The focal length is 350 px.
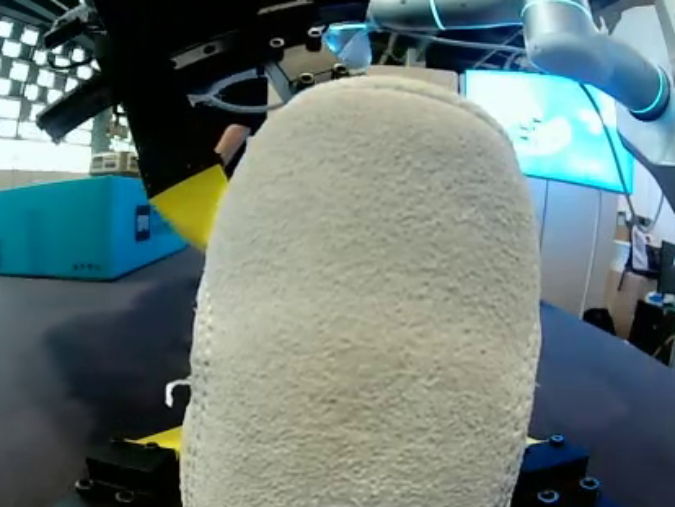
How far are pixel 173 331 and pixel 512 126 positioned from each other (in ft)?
6.694

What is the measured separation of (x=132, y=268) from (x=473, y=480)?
0.528 m

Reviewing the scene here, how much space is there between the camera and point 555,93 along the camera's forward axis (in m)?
1.525

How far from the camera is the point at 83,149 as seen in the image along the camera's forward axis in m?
4.164

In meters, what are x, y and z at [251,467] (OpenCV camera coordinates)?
(-0.013, 0.032, 0.043)

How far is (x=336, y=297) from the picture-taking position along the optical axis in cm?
4.8

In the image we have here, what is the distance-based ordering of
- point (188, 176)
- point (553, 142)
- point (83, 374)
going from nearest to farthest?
point (188, 176) → point (83, 374) → point (553, 142)

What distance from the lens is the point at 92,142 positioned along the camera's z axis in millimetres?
4212

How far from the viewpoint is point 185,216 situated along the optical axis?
0.082 metres

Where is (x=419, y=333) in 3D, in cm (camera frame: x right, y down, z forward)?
(1.2, 1.1, 4.7)

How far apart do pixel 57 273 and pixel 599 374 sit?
2.149 feet

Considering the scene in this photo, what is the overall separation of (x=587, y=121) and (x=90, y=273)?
6.983 ft

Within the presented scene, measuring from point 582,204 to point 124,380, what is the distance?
293.0 centimetres

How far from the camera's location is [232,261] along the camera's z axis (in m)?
0.053

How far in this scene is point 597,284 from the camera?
227.1 cm

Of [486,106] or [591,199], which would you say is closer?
[486,106]

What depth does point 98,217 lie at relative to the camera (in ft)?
1.237

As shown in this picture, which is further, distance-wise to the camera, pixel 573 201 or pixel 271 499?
pixel 573 201

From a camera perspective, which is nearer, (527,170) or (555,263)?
(527,170)

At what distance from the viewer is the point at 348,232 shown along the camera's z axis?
51 mm

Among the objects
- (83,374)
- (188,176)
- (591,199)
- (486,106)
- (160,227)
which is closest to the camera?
(188,176)

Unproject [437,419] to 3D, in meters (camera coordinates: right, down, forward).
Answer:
(0.014, 0.023, 0.043)

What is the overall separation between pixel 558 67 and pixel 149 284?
653mm
